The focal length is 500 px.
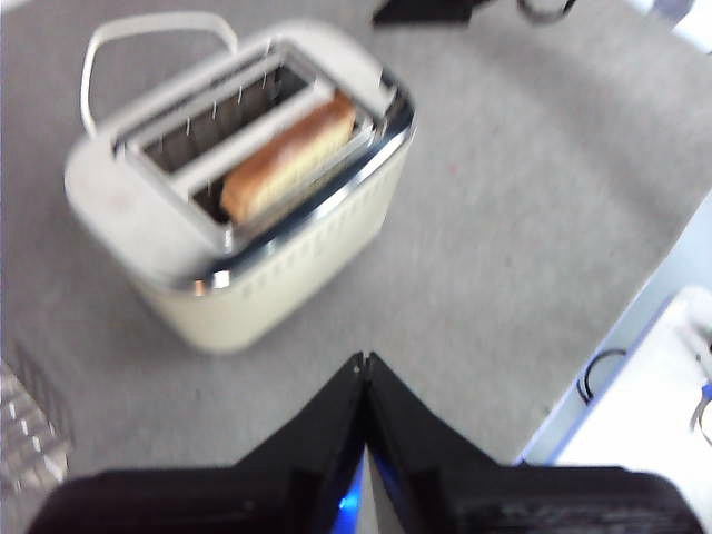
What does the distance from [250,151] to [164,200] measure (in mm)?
68

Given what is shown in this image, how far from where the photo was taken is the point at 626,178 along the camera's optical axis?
628 millimetres

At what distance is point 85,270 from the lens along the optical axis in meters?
0.494

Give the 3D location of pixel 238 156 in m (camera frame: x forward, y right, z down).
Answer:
(0.358, -0.089, -0.079)

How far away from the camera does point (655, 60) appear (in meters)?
0.723

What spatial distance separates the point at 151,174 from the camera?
0.342 meters

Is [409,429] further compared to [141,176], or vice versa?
[141,176]

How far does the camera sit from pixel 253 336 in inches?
18.50

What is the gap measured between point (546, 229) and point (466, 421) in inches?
9.56

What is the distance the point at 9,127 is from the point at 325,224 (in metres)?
0.412

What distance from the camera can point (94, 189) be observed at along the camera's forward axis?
1.093 feet

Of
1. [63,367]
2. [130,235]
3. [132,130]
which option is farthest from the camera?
[63,367]

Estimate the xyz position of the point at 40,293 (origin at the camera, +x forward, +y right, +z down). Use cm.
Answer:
(48.0, -30.6, 2.4)

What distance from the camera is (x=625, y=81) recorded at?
69.7cm

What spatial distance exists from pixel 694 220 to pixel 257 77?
0.540 m

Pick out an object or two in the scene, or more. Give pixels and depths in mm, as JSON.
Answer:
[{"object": "toaster", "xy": [255, 210], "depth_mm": 339}]

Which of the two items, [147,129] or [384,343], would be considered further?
[384,343]

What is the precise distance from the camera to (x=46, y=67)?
579 mm
